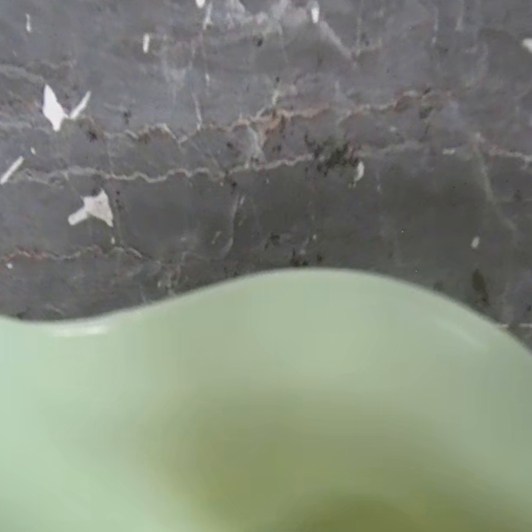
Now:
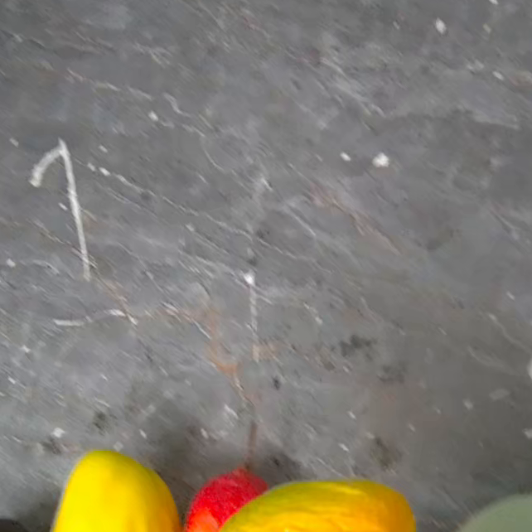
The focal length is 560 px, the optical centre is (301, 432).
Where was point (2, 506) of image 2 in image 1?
out of view
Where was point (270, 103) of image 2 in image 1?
out of view
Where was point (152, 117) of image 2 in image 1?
out of view
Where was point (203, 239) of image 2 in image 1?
out of view
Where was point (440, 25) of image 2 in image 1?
out of view
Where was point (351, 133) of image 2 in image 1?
out of view
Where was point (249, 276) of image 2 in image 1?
out of view
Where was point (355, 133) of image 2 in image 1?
out of view
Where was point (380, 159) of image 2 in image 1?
out of view
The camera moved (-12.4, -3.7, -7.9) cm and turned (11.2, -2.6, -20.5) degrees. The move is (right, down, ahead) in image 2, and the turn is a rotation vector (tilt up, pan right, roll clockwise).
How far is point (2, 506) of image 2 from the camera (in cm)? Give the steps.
Same point in image 1: out of view, so can't triangulate
Depth ≈ 24.3 cm
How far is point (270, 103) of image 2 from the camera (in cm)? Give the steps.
Same point in image 1: out of view, so can't triangulate
Depth ≈ 26.1 cm
